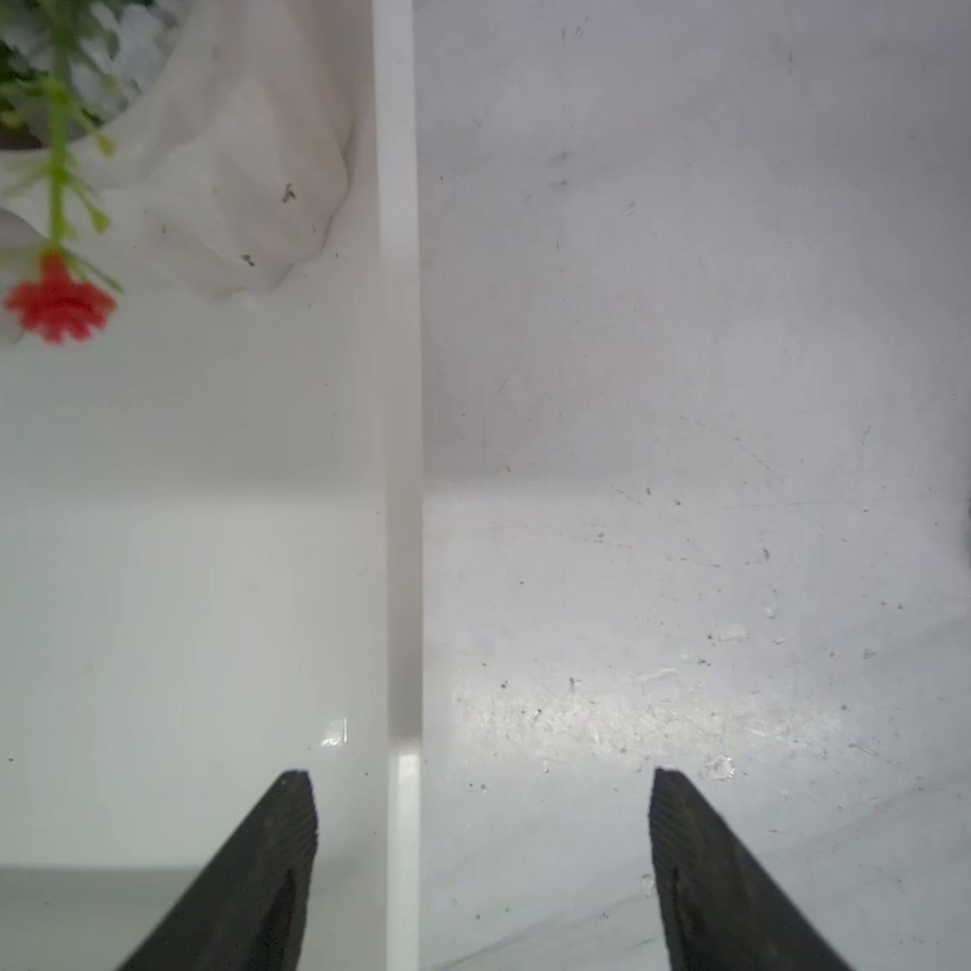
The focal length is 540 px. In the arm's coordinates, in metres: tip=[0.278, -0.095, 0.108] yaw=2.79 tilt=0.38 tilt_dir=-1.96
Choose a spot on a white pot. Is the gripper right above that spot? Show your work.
White pot: pixel (219, 184)
Going straight down, the gripper lands at: (466, 619)
Error right in the image ≈ -0.057 m
Error up in the image ≈ 0.113 m
Image right, in the arm's axes = (cos(yaw), sin(yaw)) = (cos(2.79), sin(2.79)) = (-0.939, 0.344)
Image up, in the arm's axes = (-sin(yaw), cos(yaw)) = (-0.344, -0.939)
Move = error right × image right + error up × image up = -0.057 × (-0.939, 0.344) + 0.113 × (-0.344, -0.939) = (0.015, -0.126) m
New position = tip + move = (0.278, -0.095) + (0.015, -0.126) = (0.293, -0.221) m
Length of the move = √(0.015² + (-0.126)²) = 0.127 m
Lined up (within 0.02 m)? 0.127 ≥ 0.02, so no
